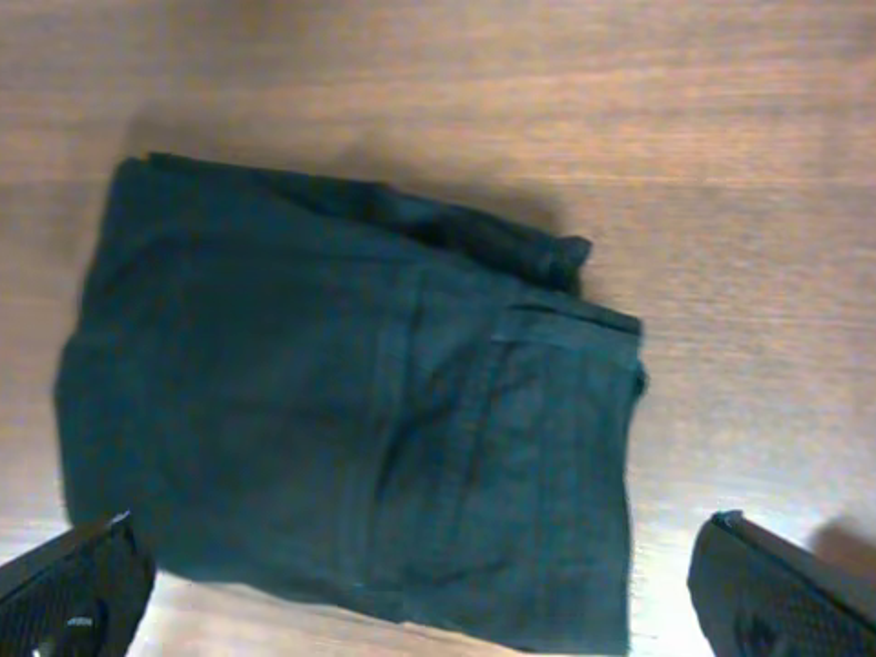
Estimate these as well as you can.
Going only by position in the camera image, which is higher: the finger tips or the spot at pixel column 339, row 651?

the finger tips

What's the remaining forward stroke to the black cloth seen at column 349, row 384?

approx. 16.7 cm

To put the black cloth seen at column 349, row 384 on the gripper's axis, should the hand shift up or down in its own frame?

down

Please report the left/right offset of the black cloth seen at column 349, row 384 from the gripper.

left 3.4 cm

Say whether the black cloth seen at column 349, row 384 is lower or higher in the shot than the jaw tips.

higher

